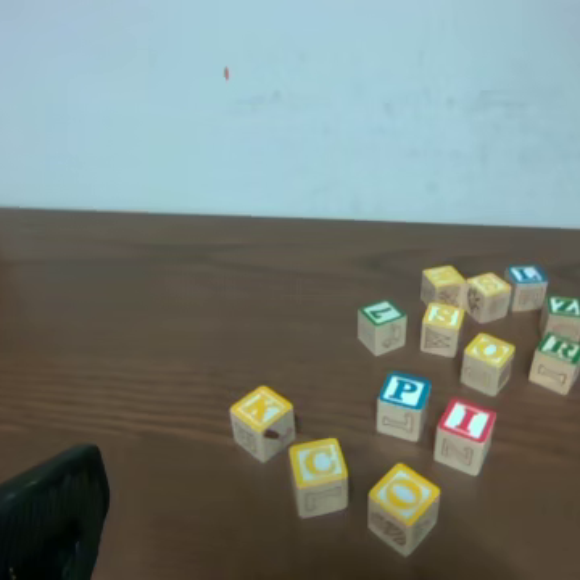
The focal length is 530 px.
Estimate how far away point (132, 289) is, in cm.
50.9
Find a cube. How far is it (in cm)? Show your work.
Pixel: (403, 497)
Edges: (380, 537), (424, 479)
Span in the image = √((424 - 380)² + (537 - 479)²) = 73 px
Physical span ≈ 4.0 cm
Depth = focal length · physical span / span in the image = 530 · 4.0 / 73 = 29.0 cm
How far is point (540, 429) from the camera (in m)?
0.362
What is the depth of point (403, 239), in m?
0.599
